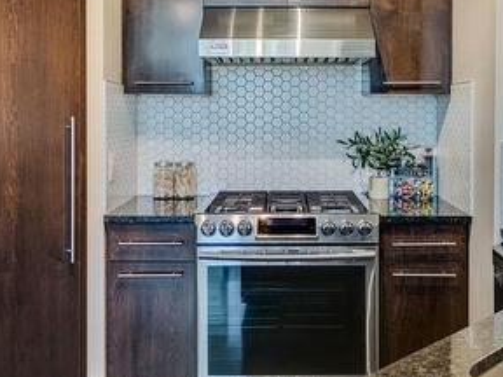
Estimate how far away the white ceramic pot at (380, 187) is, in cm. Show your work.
Opposite edges: (378, 175), (378, 200)
Actual size: about 13.5 cm
Apparent size = 200 - 175 = 25 px
Focal length: about 590 px
Depth = focal length * actual size / apparent size = 590 * 13.5 / 25 = 318.6 cm
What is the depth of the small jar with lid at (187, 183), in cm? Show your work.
Opposite edges: (186, 161), (186, 200)
Actual size: about 20.6 cm
Apparent size = 200 - 161 = 39 px
Depth = focal length * actual size / apparent size = 590 * 20.6 / 39 = 311.6 cm
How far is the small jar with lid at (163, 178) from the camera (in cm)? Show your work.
Opposite edges: (163, 160), (163, 200)
Actual size: about 20.6 cm
Apparent size = 200 - 160 = 40 px
Depth = focal length * actual size / apparent size = 590 * 20.6 / 40 = 303.9 cm
